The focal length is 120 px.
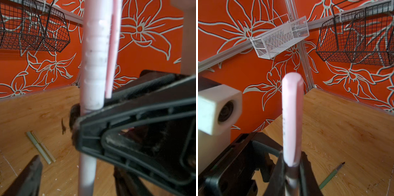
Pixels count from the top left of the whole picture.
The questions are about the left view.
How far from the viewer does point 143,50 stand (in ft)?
2.224

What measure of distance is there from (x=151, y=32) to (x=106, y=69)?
69.6 cm

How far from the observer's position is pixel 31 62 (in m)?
0.533

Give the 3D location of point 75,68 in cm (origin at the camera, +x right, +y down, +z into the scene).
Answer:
(-16.1, -20.0, 83.6)

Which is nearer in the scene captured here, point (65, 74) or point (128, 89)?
point (128, 89)

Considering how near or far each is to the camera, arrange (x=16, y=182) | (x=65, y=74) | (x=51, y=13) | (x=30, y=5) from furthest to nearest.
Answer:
(x=65, y=74) → (x=51, y=13) → (x=30, y=5) → (x=16, y=182)

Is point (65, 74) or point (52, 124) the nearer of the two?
point (52, 124)

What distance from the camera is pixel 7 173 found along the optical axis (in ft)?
1.016

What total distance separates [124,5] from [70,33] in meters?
0.331

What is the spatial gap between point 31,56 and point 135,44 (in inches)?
21.53

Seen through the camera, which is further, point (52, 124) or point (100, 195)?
point (52, 124)

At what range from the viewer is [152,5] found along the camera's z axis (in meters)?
0.614

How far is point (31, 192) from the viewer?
2.92 inches

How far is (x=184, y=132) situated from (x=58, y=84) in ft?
2.557

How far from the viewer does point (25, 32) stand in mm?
428

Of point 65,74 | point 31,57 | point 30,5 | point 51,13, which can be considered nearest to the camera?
point 30,5

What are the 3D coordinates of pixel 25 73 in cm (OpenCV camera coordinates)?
(-35.7, -11.2, 53.9)

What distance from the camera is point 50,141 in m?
0.447

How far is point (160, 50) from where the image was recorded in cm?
64.2

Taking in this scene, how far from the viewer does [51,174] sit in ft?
1.204

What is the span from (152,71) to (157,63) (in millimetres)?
620

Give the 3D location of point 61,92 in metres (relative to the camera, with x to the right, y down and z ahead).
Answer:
(-0.226, -0.030, 0.724)

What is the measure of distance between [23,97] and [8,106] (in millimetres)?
91
